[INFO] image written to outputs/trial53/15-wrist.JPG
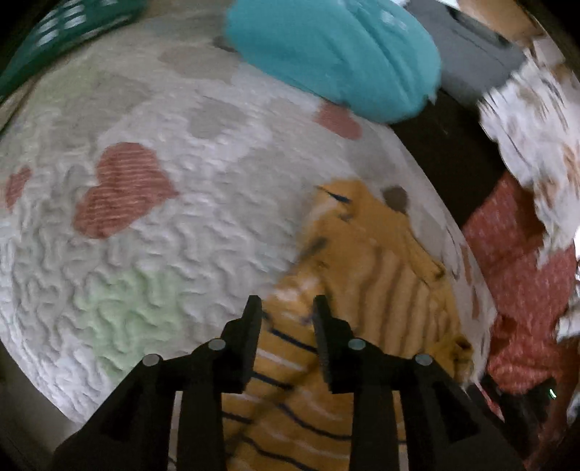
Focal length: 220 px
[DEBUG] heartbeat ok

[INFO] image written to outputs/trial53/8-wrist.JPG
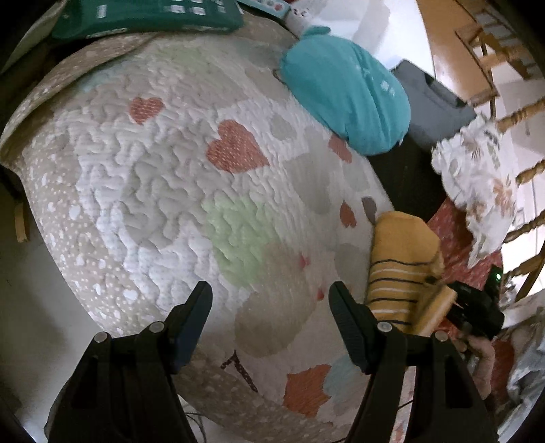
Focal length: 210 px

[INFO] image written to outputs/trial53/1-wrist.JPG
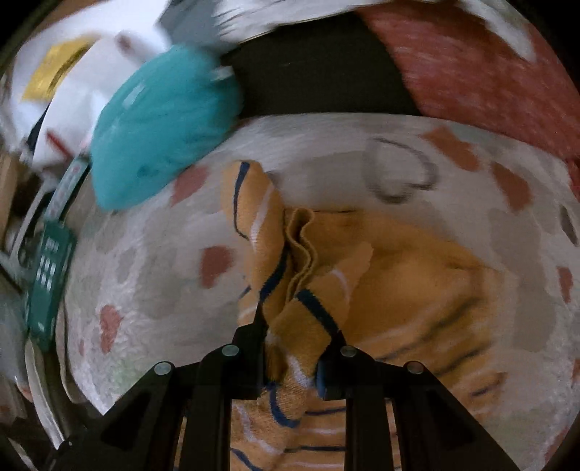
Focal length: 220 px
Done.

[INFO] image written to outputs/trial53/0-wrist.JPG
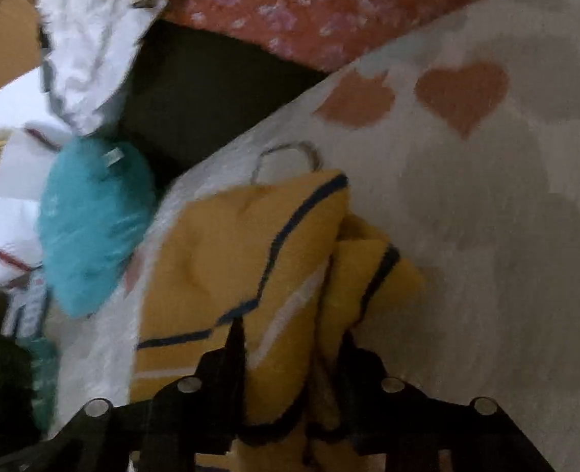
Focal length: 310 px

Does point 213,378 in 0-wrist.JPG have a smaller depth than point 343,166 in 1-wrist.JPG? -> yes
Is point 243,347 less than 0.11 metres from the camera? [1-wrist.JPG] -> yes
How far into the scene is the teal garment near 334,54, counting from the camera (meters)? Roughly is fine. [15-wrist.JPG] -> 0.22 metres
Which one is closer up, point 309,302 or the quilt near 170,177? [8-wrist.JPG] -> the quilt near 170,177
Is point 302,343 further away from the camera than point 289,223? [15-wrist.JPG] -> no
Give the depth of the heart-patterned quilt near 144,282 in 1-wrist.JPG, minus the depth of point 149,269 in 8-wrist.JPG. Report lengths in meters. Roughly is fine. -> 0.16 metres
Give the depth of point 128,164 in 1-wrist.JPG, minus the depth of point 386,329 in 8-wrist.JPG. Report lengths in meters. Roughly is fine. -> 0.25 metres
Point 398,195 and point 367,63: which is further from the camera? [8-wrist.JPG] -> point 398,195
